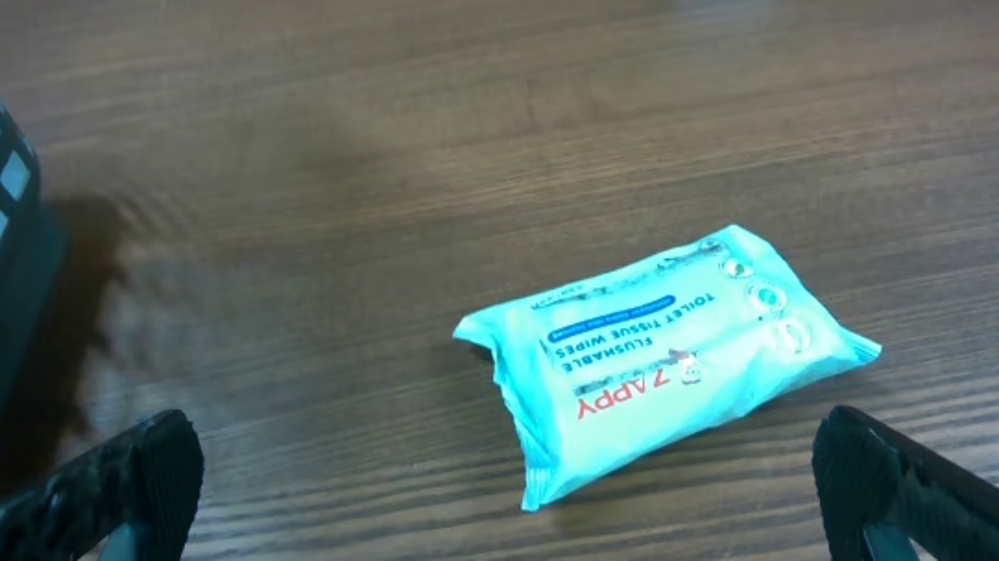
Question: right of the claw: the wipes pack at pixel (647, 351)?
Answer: yes

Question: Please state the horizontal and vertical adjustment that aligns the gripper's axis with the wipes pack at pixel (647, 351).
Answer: 4.7 centimeters right and 5.6 centimeters down

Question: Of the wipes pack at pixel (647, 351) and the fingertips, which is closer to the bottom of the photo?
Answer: the fingertips

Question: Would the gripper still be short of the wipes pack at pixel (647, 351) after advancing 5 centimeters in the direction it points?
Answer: yes

